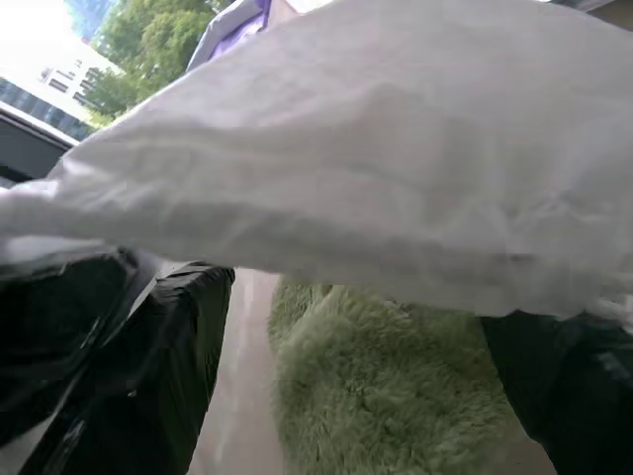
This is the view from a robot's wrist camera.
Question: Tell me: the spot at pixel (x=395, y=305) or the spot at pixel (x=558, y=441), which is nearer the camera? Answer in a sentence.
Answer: In this photo, of the spot at pixel (x=395, y=305) and the spot at pixel (x=558, y=441), the one closer to the camera is the spot at pixel (x=558, y=441).

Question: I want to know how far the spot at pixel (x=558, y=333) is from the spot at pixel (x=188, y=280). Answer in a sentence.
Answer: Between the spot at pixel (x=558, y=333) and the spot at pixel (x=188, y=280), the distance is 2.5 inches.

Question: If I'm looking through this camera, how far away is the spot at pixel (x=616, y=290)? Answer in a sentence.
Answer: Judging by eye, the spot at pixel (x=616, y=290) is 2.4 inches from the camera.

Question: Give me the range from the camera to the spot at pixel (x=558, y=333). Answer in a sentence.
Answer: From where the picture was taken, the spot at pixel (x=558, y=333) is about 2.5 inches away.

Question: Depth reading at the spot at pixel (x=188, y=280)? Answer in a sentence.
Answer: The distance from the camera to the spot at pixel (x=188, y=280) comes out to 2.7 inches.

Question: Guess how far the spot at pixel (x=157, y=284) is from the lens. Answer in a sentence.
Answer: Along the camera's viewing axis, the spot at pixel (x=157, y=284) is 2.7 inches out.

